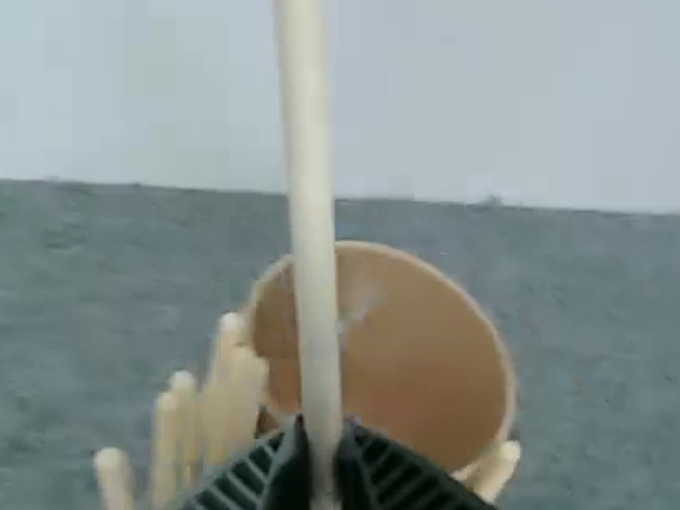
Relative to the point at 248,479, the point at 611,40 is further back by 32.8 centimeters.
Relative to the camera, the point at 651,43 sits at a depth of 44.2 centimeters.
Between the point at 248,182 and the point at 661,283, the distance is 26.2 centimeters.
